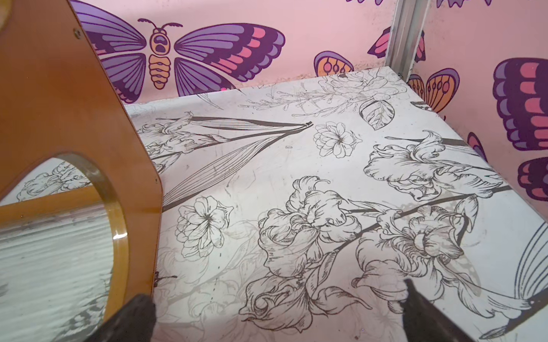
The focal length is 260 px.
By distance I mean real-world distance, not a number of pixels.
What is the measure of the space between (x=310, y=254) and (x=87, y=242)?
0.210 m

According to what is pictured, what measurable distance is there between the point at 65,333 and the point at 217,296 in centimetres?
11.3

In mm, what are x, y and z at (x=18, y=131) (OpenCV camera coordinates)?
(-114, -17, 115)

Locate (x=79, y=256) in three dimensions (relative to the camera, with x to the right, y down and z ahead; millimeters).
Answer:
(-177, 72, 239)

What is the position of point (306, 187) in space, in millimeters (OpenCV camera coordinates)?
(34, 15, 270)

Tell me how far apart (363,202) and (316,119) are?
0.139 meters

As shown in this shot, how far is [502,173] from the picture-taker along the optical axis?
0.308m

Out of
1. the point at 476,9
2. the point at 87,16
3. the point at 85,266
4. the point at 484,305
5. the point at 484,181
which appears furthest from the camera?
the point at 87,16

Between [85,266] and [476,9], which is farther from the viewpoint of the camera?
[476,9]

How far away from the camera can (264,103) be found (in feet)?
1.278

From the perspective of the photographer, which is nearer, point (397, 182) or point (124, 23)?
point (397, 182)

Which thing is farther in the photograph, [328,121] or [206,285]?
[328,121]

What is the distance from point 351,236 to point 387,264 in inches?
1.36

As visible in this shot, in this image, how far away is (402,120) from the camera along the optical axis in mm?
331

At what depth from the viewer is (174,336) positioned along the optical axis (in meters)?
0.188

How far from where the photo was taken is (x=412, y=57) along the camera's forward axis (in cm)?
44.0

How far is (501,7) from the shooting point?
0.909 feet

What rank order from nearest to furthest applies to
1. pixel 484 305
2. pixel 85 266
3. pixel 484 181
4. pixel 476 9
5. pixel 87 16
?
pixel 484 305 → pixel 85 266 → pixel 484 181 → pixel 476 9 → pixel 87 16

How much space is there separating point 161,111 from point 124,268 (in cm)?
27.4

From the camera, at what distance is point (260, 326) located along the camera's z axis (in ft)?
0.615

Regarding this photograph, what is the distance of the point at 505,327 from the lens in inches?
6.81

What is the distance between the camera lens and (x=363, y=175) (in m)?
0.274

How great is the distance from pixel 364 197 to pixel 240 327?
154mm
